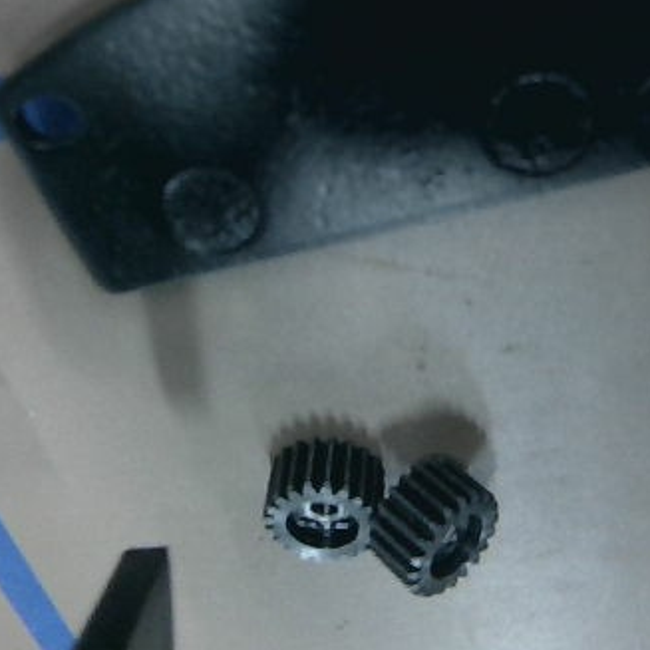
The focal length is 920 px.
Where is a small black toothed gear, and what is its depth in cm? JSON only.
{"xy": [434, 521], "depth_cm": 15.6}
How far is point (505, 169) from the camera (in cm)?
11.9
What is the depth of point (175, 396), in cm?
16.1
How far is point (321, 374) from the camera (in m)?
0.16
